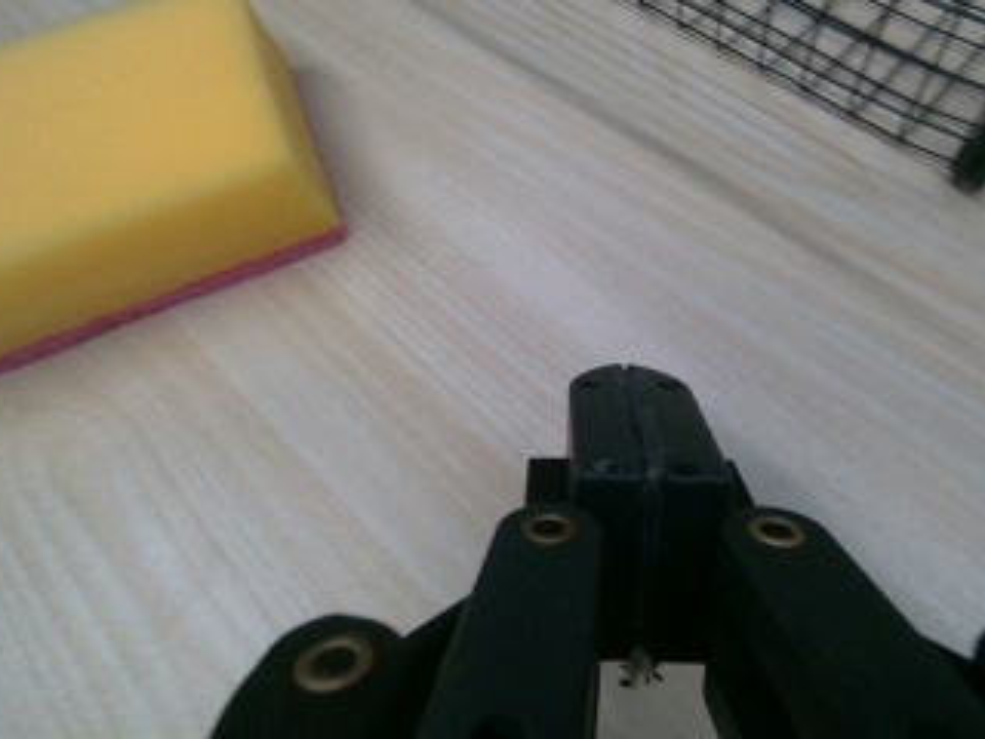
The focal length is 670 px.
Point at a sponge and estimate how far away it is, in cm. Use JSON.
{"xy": [115, 177], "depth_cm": 13.6}
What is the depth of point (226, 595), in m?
0.13
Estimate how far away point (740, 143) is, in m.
0.16
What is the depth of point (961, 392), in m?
0.13
